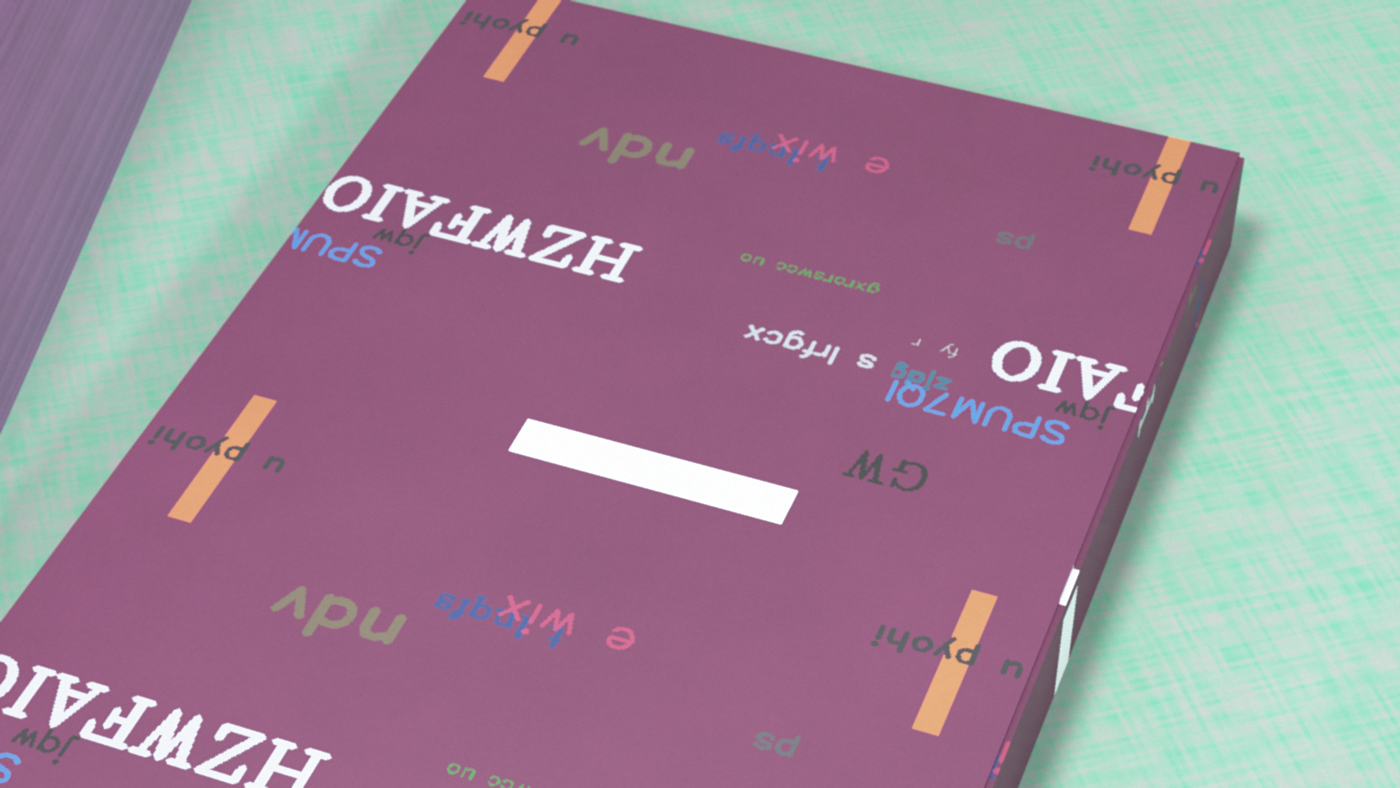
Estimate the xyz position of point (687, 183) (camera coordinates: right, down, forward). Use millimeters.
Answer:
(-2, -39, 558)

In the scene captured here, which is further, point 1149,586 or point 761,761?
point 1149,586

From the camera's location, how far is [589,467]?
50.3 cm

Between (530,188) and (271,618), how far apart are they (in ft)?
0.371

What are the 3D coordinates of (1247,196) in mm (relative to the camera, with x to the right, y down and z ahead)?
(106, -38, 591)

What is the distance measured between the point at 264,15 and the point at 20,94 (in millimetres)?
107

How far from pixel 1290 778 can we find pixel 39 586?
0.201 metres

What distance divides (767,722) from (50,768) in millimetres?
108

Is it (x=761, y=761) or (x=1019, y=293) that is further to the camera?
(x=1019, y=293)

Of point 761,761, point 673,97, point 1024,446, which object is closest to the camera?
point 761,761

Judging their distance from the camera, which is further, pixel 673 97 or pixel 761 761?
pixel 673 97

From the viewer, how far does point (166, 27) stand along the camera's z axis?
2.037 feet

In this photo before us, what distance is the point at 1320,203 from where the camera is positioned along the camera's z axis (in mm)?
590

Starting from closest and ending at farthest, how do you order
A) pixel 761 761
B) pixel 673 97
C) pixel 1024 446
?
pixel 761 761, pixel 1024 446, pixel 673 97

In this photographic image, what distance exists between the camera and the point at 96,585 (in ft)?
1.585

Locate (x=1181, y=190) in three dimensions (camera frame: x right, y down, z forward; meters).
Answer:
(0.088, -0.037, 0.557)

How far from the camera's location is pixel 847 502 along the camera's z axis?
49.7 cm

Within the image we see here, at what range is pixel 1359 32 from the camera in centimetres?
63.1

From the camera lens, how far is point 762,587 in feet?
1.585

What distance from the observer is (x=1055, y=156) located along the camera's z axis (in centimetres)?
56.4

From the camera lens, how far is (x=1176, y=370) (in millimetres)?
546

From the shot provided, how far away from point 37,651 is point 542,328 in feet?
0.351

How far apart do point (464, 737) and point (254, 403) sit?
8.4cm
